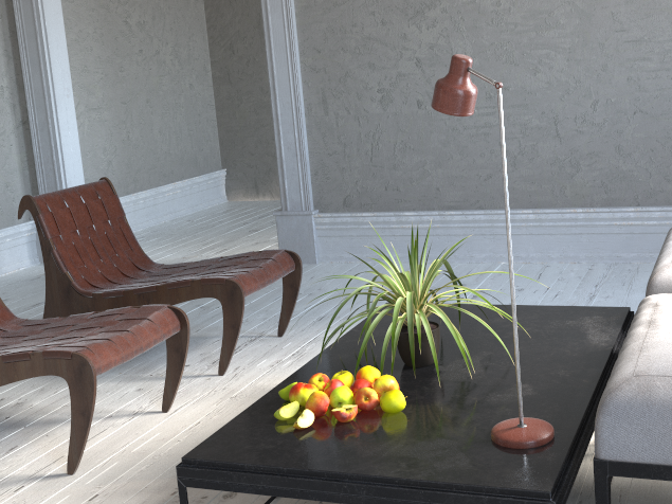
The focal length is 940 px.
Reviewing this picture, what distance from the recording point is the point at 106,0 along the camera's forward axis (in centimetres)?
686

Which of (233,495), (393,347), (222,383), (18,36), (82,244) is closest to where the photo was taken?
(393,347)

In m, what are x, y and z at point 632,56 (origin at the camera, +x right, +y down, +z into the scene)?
(1.46, -0.96, 4.51)

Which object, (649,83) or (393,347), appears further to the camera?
(649,83)

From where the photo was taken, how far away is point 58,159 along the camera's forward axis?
19.8 ft

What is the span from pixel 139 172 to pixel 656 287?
205 inches

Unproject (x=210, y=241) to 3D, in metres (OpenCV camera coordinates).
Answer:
(-0.86, -0.07, 6.45)

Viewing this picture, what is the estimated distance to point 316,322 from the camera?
4.21 meters

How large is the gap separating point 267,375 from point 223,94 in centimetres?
501

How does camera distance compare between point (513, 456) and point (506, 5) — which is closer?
point (513, 456)

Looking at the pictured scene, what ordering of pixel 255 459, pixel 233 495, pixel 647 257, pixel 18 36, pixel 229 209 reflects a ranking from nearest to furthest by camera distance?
pixel 255 459, pixel 233 495, pixel 647 257, pixel 18 36, pixel 229 209

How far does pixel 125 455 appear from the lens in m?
2.95

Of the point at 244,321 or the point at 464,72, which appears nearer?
the point at 464,72

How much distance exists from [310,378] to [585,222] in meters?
2.72

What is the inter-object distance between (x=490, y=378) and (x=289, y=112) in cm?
315

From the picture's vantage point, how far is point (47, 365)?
2.79 m

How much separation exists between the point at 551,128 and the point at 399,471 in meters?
3.15

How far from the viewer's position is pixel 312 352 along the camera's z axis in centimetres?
378

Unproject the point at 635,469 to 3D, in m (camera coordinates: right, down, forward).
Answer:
(0.58, 0.42, 1.83)

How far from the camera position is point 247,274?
363cm

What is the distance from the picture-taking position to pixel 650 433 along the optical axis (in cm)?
180

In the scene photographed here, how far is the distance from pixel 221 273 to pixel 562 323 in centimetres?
144

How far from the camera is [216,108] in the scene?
27.0 feet
